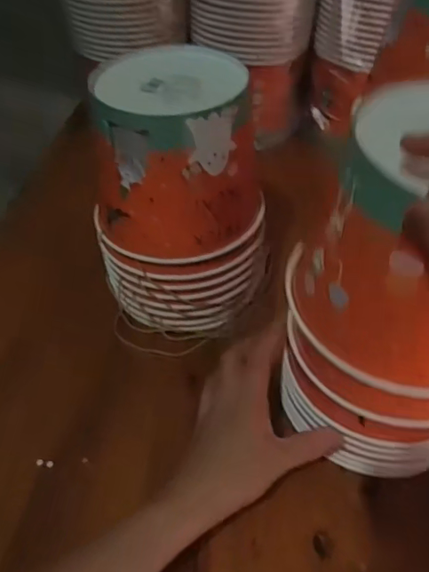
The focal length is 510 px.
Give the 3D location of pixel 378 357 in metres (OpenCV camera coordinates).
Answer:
(0.102, 0.044, 0.318)

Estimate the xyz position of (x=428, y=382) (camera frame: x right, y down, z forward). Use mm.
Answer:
(133, 60, 319)

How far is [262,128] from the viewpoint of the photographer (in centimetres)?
72.8

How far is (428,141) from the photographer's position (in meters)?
0.245

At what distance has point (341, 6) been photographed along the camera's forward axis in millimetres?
594

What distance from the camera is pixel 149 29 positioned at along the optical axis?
0.630 metres

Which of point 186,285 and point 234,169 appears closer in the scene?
point 234,169

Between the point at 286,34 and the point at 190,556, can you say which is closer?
the point at 190,556

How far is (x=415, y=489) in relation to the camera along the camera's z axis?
1.358 ft

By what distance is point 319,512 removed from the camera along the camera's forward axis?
0.397 metres

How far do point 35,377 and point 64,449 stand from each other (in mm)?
110

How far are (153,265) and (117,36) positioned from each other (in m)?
0.341

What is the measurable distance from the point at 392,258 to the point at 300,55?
50.8 centimetres

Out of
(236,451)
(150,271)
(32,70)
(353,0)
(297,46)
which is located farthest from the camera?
(32,70)

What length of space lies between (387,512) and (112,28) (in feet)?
1.979

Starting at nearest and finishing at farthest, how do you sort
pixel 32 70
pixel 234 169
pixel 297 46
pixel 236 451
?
pixel 236 451, pixel 234 169, pixel 297 46, pixel 32 70

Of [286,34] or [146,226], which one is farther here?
[286,34]

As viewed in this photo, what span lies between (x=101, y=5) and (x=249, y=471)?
0.552m

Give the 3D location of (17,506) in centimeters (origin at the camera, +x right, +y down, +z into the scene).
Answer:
(-15.2, 17.0, 40.4)

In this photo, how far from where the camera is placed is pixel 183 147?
39.6cm

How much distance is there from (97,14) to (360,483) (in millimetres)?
593

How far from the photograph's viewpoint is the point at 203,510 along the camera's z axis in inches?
13.90

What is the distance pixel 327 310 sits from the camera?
0.331 meters
